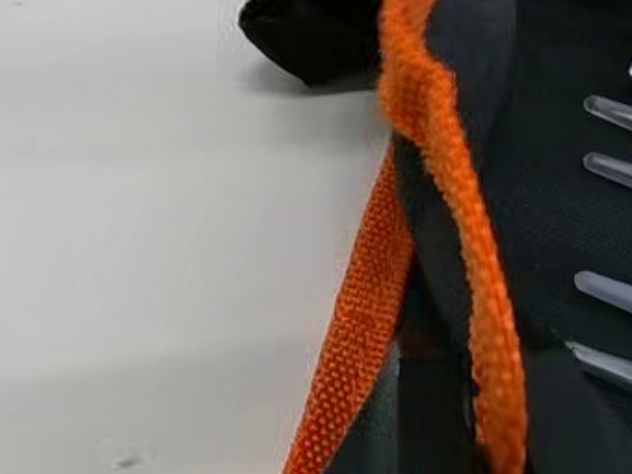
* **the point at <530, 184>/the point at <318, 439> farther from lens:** The point at <530, 184>
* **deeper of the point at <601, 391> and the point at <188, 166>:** The point at <188, 166>
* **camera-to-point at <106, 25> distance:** 0.147 meters
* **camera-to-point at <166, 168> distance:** 0.129 meters
